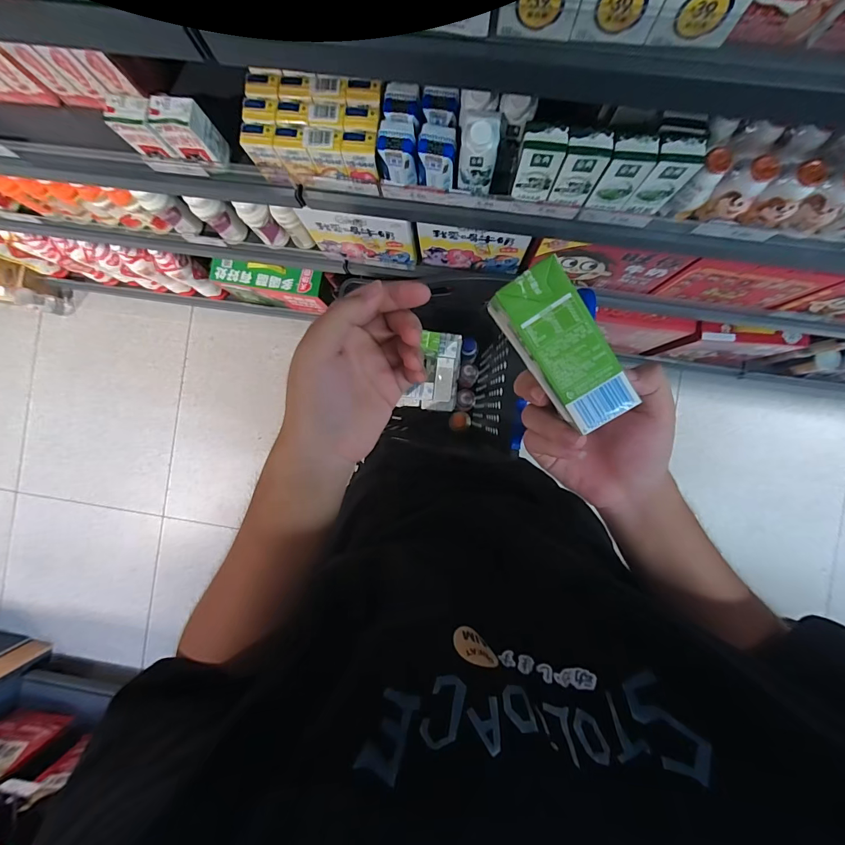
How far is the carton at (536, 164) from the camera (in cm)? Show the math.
Endpoints: (549, 127), (531, 202)
Physical span ≈ 10.4 cm
Span in the image = √((549 − 531)² + (202 − 127)²) = 77 px
Focal length ≈ 390 px
Depth = focal length × physical span ÷ span in the image = 390 × 10.4 ÷ 77 = 52.7 cm
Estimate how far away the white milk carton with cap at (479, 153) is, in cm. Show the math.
Endpoints: (481, 112), (477, 194)
Physical span ≈ 11.5 cm
Span in the image = √((481 − 477)² + (194 − 112)²) = 82 px
Depth = focal length × physical span ÷ span in the image = 390 × 11.5 ÷ 82 = 54.7 cm
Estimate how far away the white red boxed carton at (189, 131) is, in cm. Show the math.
Endpoints: (159, 96), (217, 167)
Physical span ≈ 13.7 cm
Span in the image = √((217 − 159)² + (167 − 96)²) = 92 px
Depth = focal length × physical span ÷ span in the image = 390 × 13.7 ÷ 92 = 58.1 cm
